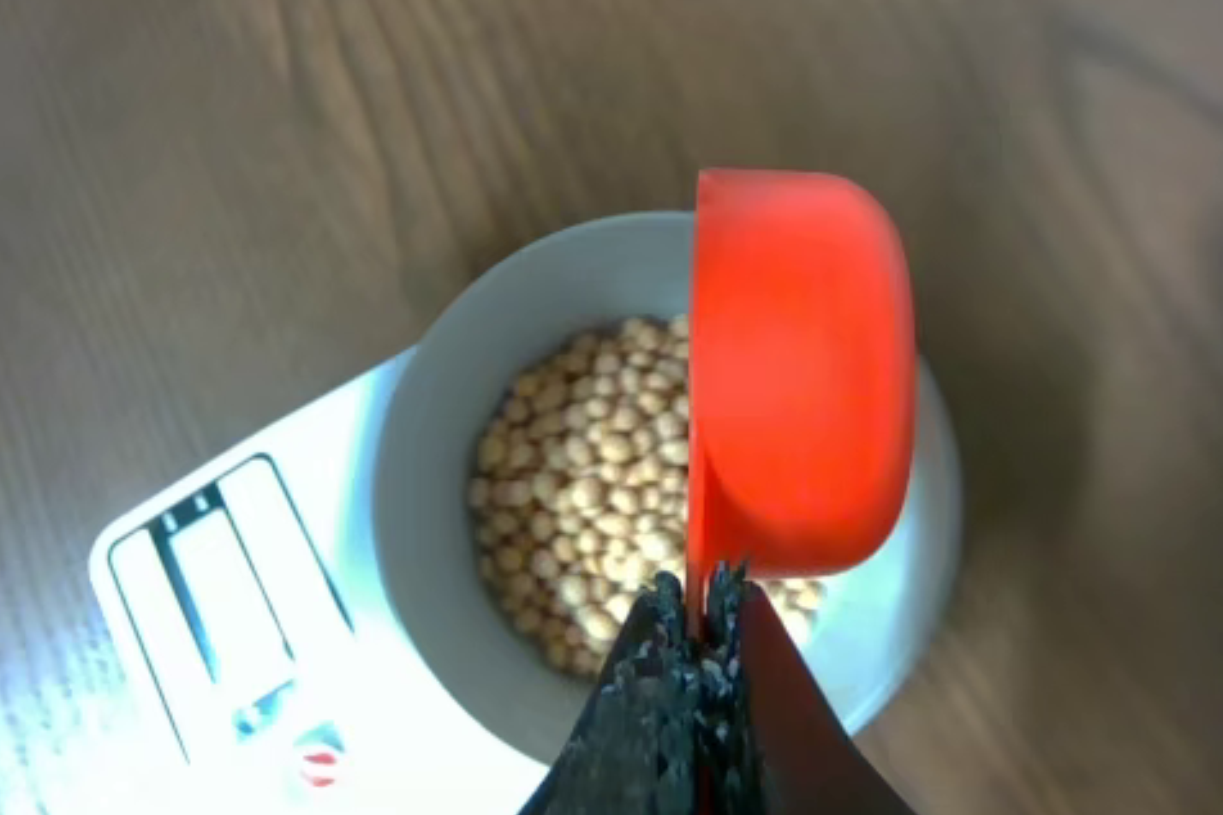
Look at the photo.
Query: Hey, how wide's the red-orange plastic scoop @ (800, 304)?
Result: 1.1 inches
Query: The red-orange plastic scoop @ (800, 304) length?
Result: 2.2 inches
Query: Along the viewing direction, how far away is the red-orange plastic scoop @ (800, 304)?
Result: 4.2 inches
